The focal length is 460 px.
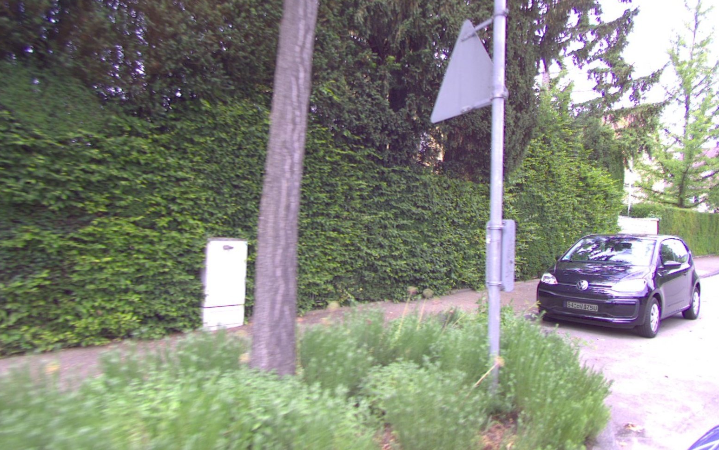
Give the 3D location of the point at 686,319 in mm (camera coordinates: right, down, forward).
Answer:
(5475, 1535, 8197)

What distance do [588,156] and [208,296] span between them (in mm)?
12383

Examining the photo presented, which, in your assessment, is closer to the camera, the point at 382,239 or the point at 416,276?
the point at 382,239

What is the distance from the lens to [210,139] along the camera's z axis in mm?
5803

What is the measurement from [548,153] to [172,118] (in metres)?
9.97

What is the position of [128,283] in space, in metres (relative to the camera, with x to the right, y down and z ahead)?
(-2.60, 0.63, 5.00)

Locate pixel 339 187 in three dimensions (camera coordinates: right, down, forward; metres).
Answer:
(-0.32, -0.56, 7.16)

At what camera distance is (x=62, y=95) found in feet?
14.6

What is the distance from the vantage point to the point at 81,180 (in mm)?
4600

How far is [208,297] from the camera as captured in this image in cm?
566

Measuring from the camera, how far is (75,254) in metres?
4.64

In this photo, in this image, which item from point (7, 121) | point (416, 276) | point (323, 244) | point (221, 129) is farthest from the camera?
point (416, 276)

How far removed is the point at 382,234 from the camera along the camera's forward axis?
8.06m

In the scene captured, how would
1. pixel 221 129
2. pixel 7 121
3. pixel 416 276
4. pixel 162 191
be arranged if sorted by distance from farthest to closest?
pixel 416 276 → pixel 221 129 → pixel 162 191 → pixel 7 121

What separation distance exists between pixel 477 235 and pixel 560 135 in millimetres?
4802

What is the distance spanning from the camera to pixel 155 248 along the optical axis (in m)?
5.23

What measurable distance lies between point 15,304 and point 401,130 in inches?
230

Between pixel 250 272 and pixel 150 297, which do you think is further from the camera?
pixel 250 272

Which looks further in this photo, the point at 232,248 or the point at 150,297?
the point at 232,248

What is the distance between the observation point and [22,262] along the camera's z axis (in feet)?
14.2

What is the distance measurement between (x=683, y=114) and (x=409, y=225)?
27620 mm

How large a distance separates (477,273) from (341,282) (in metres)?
3.77

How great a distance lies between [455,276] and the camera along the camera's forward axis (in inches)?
378
